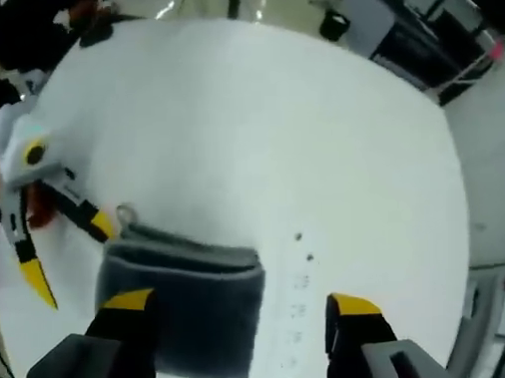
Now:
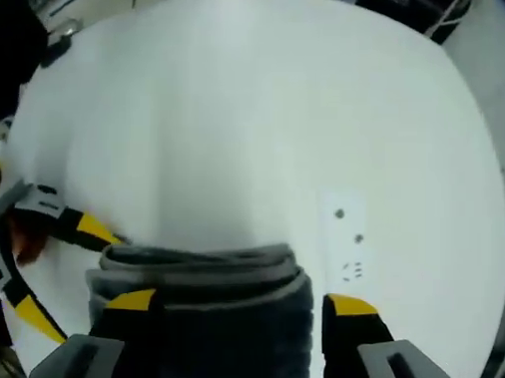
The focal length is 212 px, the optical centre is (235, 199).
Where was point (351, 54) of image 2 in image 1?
[345, 106]
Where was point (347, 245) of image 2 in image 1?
[300, 261]
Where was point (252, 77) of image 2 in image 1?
[254, 115]
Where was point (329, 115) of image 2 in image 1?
[309, 158]
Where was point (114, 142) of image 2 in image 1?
[134, 142]
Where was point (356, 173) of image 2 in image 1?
[319, 207]
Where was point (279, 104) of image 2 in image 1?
[271, 142]
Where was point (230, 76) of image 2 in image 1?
[237, 110]
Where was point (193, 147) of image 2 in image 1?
[197, 163]
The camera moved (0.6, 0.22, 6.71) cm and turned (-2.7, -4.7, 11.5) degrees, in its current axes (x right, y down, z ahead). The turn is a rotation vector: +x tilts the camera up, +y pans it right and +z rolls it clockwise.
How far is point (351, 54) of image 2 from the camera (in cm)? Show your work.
Match in image 1: (345, 106)
Lens distortion: too large to triangulate
Estimated depth: about 24.4 cm
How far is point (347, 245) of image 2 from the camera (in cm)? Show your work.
Match in image 1: (300, 261)
Lens distortion: too large to triangulate
Estimated depth: about 19.0 cm
